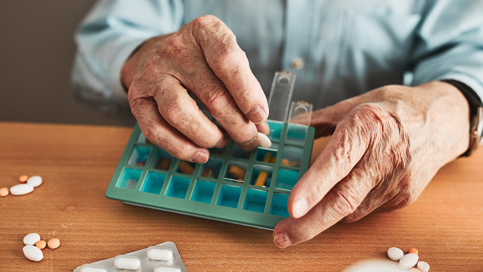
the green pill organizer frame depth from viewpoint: 28 cm
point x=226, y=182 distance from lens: 28 cm
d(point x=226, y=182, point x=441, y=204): 17 cm
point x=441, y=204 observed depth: 31 cm
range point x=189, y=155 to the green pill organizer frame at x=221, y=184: 3 cm
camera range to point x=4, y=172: 34 cm
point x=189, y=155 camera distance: 28 cm
